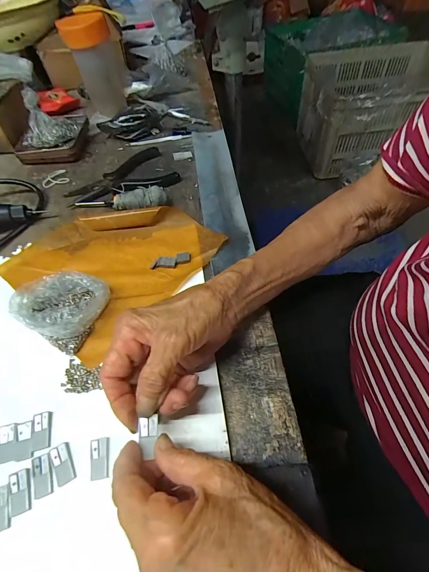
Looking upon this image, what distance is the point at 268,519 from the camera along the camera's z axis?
0.149 metres

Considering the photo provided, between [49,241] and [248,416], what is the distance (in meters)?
0.315

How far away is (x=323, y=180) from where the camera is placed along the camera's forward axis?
1522 mm

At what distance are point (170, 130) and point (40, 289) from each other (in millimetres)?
381

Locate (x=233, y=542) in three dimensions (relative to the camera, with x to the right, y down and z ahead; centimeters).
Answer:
(0.9, 11.7, 14.1)

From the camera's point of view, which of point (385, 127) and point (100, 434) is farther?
point (385, 127)

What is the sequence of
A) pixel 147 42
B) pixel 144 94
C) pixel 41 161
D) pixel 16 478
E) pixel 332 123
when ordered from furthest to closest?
pixel 332 123
pixel 147 42
pixel 144 94
pixel 41 161
pixel 16 478

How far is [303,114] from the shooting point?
1507mm

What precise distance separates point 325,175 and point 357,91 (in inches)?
20.00

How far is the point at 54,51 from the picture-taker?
2.182ft

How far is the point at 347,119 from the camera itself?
124.4 centimetres

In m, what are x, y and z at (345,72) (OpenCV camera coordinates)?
(0.646, -1.053, 1.528)

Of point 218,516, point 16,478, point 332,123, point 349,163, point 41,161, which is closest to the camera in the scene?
point 218,516

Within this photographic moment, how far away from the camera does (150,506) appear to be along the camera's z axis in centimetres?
14.8

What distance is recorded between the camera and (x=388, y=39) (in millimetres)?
1525

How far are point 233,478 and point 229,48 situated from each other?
0.705m

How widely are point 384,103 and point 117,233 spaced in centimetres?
131.8

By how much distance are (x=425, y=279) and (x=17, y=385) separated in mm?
350

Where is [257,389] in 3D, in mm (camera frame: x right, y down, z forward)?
(37, 88, 262)

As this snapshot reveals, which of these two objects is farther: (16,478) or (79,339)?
(79,339)

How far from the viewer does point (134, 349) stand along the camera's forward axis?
0.726 feet

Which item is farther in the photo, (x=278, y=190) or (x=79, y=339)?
(x=278, y=190)

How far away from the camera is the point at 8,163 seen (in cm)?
51.5
